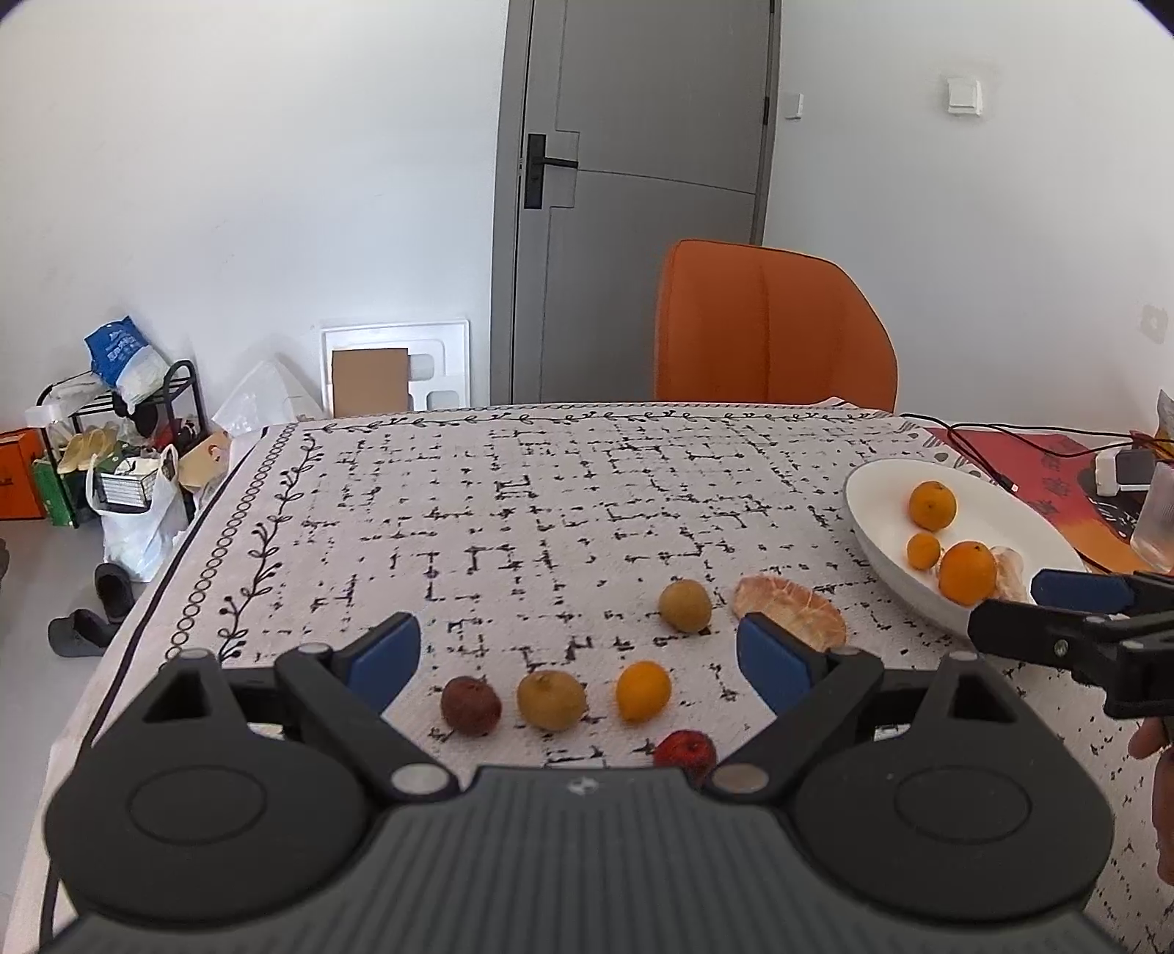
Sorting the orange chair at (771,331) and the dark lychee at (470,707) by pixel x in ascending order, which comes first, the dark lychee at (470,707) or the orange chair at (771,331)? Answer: the dark lychee
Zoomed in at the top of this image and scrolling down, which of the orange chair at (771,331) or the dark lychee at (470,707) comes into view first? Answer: the orange chair
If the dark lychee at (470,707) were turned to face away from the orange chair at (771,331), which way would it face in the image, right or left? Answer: left
